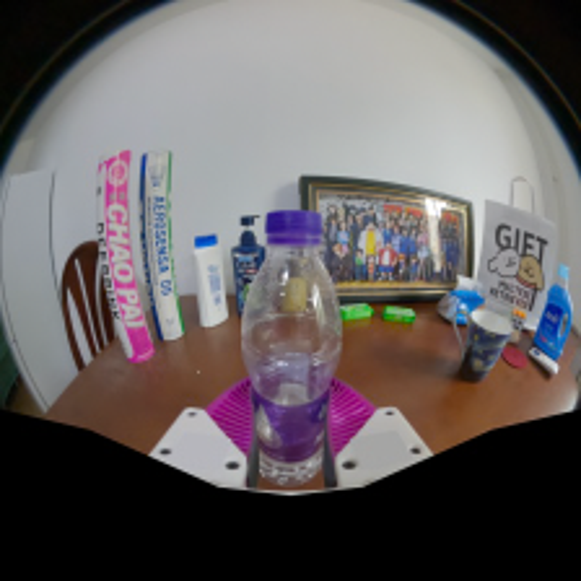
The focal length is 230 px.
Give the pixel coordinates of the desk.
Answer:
(105, 390)

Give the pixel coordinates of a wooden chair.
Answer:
(79,299)

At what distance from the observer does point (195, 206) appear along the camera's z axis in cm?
59.7

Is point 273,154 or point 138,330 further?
point 273,154

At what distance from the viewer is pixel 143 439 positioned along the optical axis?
0.614 feet

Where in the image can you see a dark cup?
[483,338]

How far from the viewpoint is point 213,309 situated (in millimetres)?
483

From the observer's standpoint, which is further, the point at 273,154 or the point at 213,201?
the point at 213,201

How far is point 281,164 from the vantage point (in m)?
0.569

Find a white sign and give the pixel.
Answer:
(520, 260)

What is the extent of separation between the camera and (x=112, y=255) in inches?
10.94

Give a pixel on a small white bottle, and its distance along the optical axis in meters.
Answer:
[211, 278], 0.461 meters

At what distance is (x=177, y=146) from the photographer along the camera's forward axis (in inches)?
20.93

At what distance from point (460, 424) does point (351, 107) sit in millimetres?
807

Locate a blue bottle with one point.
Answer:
(551, 322)

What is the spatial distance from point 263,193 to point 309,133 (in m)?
0.229

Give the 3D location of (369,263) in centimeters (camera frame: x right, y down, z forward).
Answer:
(21.3, -7.1, 59.5)

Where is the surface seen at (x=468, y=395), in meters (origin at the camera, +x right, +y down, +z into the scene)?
(0.283, 0.171, 0.244)

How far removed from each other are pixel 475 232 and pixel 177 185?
1.060 m

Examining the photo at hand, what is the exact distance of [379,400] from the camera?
0.278 metres

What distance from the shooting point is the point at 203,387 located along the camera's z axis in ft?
0.994

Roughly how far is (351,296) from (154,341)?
0.502 metres

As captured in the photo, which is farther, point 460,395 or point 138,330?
point 138,330
